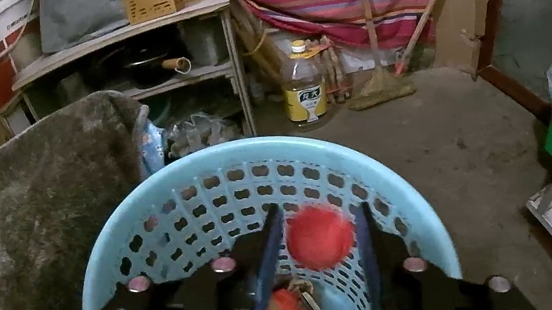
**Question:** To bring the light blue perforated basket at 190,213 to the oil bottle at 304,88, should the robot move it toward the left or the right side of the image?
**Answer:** right

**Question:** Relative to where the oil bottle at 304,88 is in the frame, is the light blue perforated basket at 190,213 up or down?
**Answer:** down

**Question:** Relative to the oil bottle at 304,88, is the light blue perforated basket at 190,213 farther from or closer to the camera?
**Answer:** closer

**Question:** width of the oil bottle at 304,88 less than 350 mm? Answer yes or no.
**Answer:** yes

